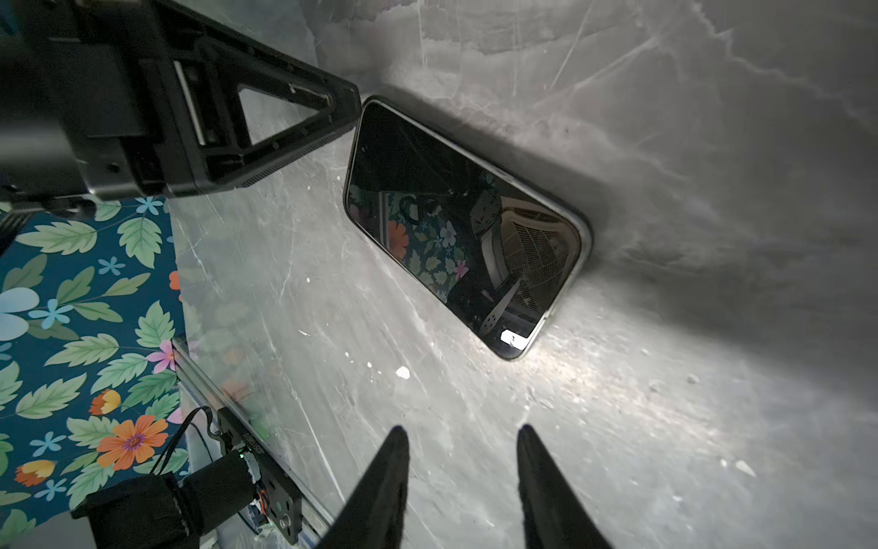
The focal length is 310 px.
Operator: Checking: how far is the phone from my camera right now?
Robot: Roughly 148 millimetres from the viewpoint.
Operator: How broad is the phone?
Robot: Maybe 71 millimetres.
